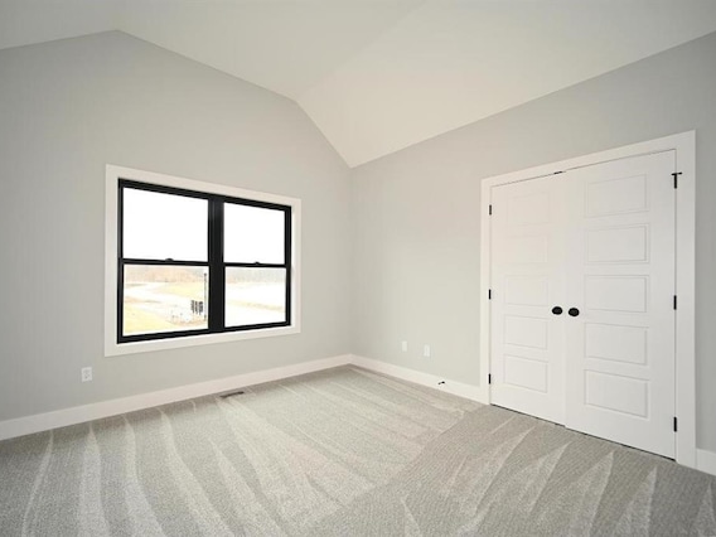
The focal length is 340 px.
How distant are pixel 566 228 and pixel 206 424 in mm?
3521

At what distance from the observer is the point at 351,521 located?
5.80ft

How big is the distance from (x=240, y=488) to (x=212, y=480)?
0.68 feet

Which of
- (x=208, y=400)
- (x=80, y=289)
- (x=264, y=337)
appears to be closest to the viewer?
(x=80, y=289)

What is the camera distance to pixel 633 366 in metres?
2.67

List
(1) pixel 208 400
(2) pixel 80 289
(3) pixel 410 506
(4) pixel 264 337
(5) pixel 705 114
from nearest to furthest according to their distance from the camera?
1. (3) pixel 410 506
2. (5) pixel 705 114
3. (2) pixel 80 289
4. (1) pixel 208 400
5. (4) pixel 264 337

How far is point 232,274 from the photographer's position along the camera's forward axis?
3.93 metres

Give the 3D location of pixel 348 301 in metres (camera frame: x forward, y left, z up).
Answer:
(4.95, 0.15, -0.49)

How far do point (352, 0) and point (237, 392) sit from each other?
3832 mm

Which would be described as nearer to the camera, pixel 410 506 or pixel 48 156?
pixel 410 506

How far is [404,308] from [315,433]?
6.53ft

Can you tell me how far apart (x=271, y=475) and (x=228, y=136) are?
11.0ft

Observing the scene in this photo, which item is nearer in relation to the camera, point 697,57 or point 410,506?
point 410,506

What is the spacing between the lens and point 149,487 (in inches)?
78.5

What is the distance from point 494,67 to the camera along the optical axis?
10.0 ft

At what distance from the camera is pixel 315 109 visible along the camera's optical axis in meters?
4.36

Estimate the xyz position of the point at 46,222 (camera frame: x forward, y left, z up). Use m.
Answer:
(2.69, 2.55, 0.38)

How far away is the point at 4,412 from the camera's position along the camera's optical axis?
2.52 metres

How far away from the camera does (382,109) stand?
394 centimetres

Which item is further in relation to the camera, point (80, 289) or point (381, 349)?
point (381, 349)

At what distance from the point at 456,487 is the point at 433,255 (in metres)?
2.43

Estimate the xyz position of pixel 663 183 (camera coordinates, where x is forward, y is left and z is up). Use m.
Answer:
(2.54, -2.21, 0.62)

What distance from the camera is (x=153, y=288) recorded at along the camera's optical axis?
336 cm
